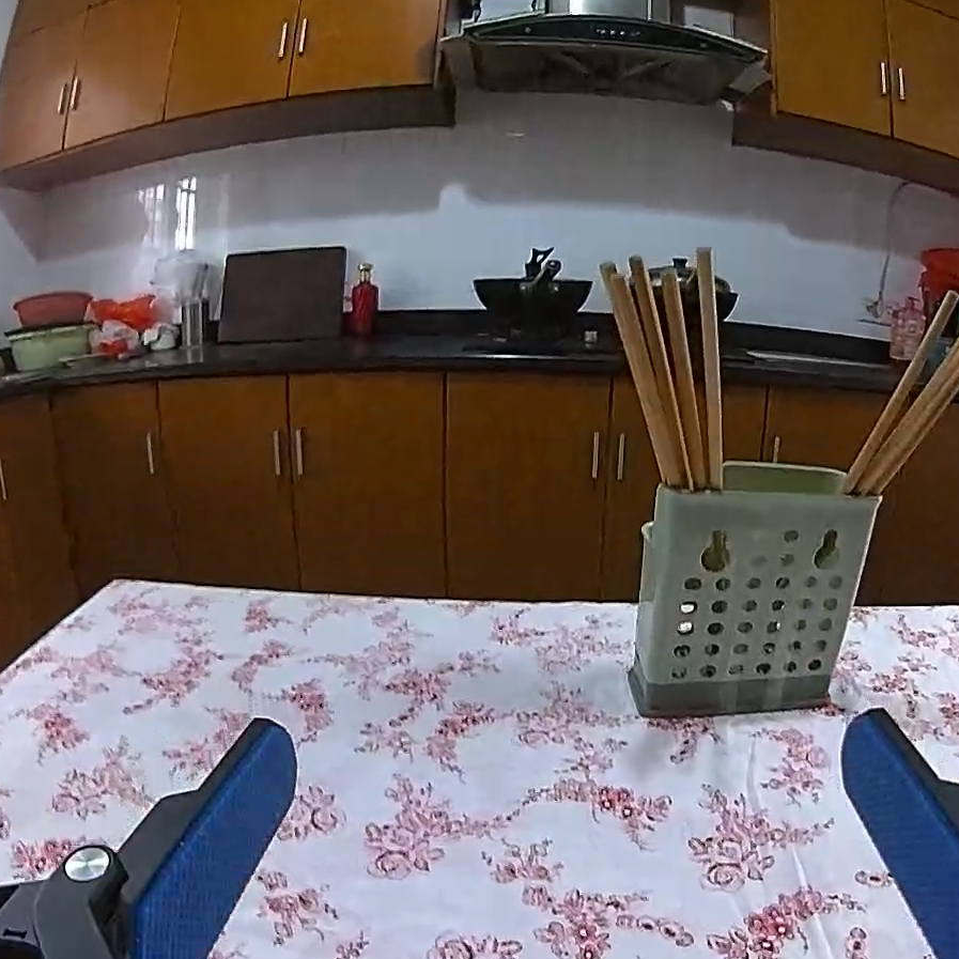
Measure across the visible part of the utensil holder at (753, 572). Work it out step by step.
Physical span ≈ 15.4 cm
Edge pixels: (741, 712), (767, 463)
Span in the image = √((767 − 741)² + (712 − 463)²) = 250 px
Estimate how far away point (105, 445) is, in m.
1.394
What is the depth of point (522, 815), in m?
0.292
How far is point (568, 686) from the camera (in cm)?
40.6
